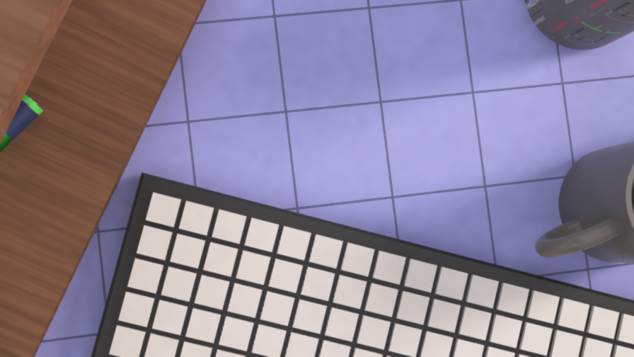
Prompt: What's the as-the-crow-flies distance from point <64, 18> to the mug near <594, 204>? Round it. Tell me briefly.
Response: Around 32 cm, point to point.

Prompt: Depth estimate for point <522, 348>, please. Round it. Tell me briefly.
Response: Approximately 51 cm.

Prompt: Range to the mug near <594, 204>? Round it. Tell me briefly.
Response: Close to 49 cm.

